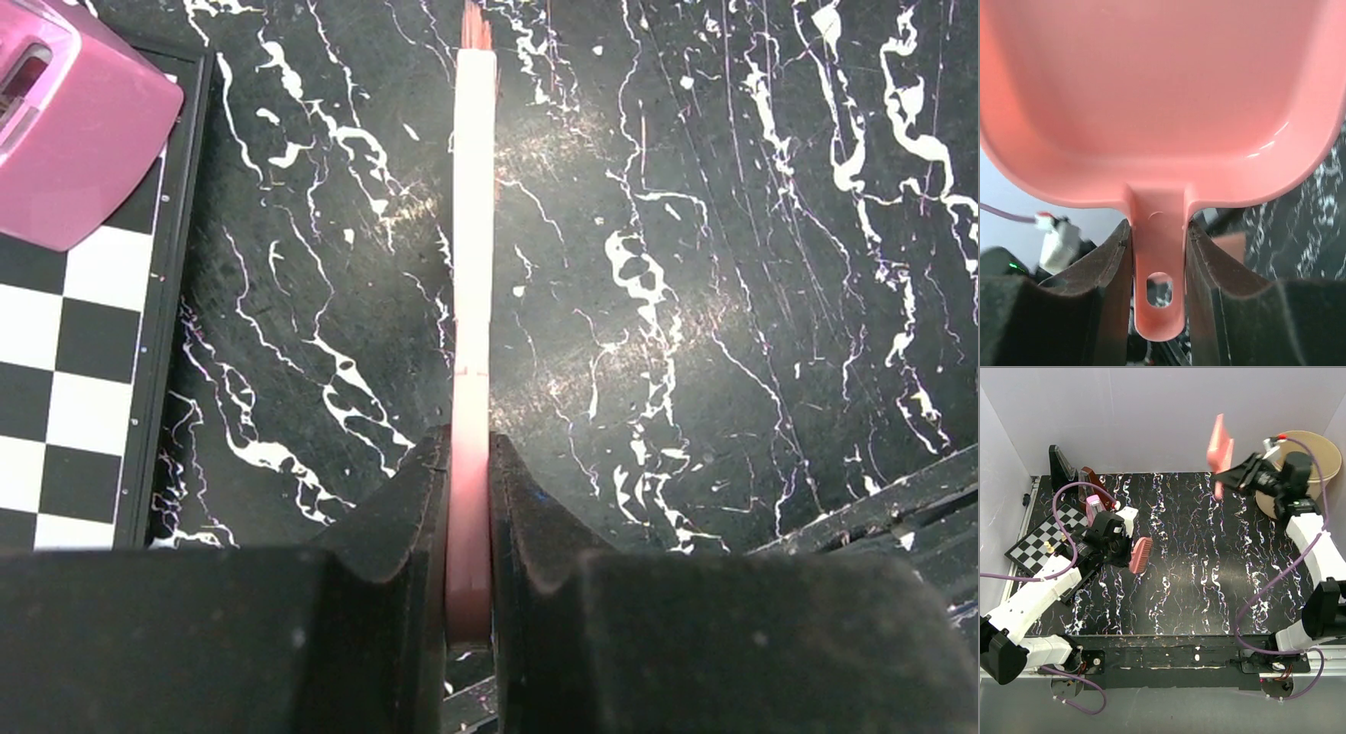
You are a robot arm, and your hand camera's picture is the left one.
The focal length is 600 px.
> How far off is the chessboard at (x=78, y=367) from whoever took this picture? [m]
Its depth is about 0.279m.
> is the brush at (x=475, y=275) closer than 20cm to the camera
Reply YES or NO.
YES
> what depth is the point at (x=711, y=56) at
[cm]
Looks like 30.3cm.
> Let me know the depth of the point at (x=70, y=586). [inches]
It's 1.3in away.
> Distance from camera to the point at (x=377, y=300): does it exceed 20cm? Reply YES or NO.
YES
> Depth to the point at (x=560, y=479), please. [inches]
About 13.0in from the camera.
